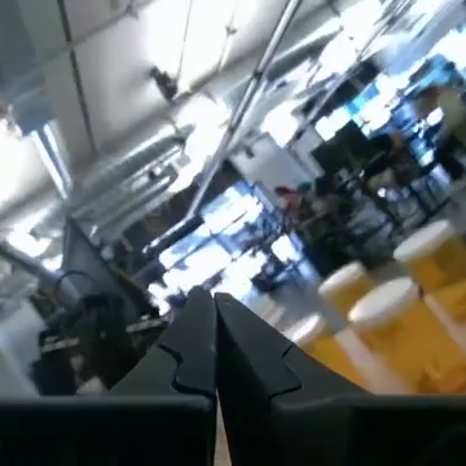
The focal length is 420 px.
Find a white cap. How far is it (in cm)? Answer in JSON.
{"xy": [394, 295], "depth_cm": 25.2}
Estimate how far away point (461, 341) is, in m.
0.288
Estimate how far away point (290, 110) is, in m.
4.818
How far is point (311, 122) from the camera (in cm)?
469.6
